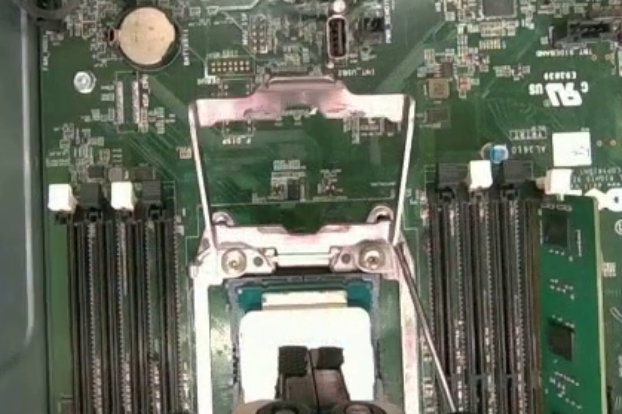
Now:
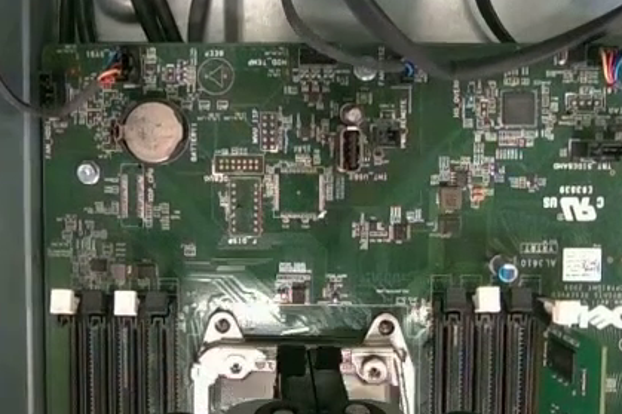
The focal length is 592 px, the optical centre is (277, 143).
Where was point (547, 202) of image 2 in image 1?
[532, 89]
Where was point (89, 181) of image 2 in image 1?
[86, 90]
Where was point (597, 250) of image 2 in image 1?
[585, 133]
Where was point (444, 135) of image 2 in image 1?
[428, 29]
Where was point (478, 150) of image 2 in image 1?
[462, 42]
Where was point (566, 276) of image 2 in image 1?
[557, 162]
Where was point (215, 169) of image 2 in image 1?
[208, 72]
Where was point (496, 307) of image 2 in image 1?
[488, 181]
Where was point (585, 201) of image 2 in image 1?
[570, 86]
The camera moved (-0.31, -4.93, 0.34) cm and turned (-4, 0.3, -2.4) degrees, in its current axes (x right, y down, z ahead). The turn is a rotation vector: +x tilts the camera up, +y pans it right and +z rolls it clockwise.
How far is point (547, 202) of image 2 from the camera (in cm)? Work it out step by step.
Same point in image 1: (532, 89)
Lens distortion: small
Without the rotation = (532, 89) rotated by (4, -0.3, 2.4) degrees = (533, 58)
Shift in y = 58 - 202 = -144 px
Pixels from centre = 58 - 143 = -85 px
Depth = (focal length * move down - pixels from centre * move ahead) / shift = (592 * (-4.93) - (-85) * 0.34) / (-144) = (-2918.56 - (-28.9)) / (-144) = -2889.66 / (-144) = 20.1 cm
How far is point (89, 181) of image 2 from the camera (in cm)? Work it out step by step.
Same point in image 1: (86, 90)
Lens distortion: small
Without the rotation = (86, 90) rotated by (4, -0.3, 2.4) degrees = (84, 40)
Shift in y = 40 - 181 = -141 px
Pixels from centre = 40 - 143 = -103 px
Depth = (focal length * move down - pixels from centre * move ahead) / shift = (592 * (-4.93) - (-103) * 0.34) / (-141) = (-2918.56 - (-35.02)) / (-141) = -2883.54 / (-141) = 20.5 cm
